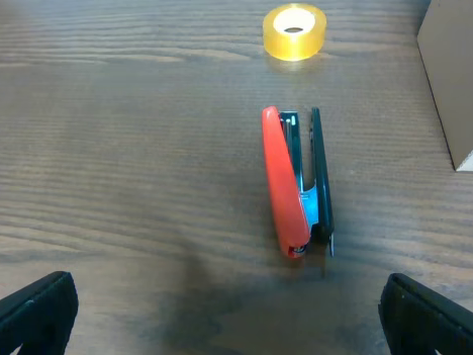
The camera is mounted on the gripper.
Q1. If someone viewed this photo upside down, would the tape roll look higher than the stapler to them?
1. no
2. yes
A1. 1.

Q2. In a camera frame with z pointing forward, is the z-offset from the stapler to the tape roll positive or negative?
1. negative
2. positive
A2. 2.

